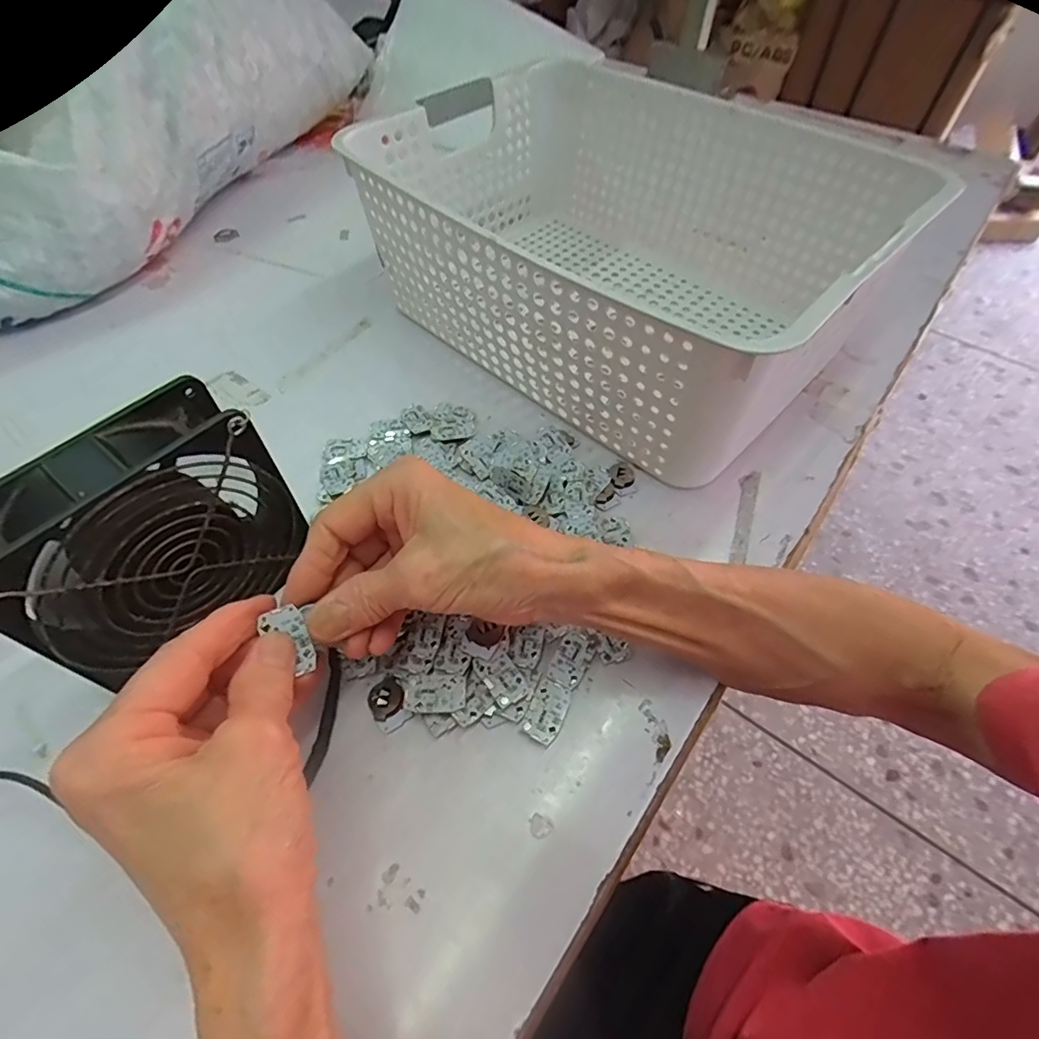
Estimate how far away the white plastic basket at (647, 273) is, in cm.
40.9
